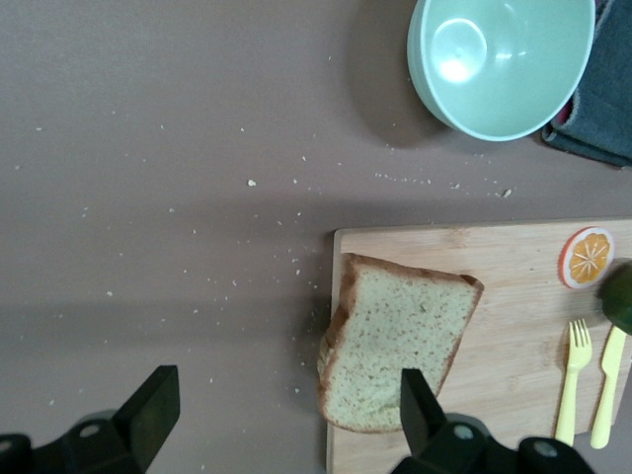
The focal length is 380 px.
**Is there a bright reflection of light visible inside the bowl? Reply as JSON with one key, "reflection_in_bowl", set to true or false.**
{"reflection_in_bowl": true}

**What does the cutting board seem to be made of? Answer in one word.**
Wood

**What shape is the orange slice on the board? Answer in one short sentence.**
The orange slice is round.

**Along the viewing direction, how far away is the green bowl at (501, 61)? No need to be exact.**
~10 inches

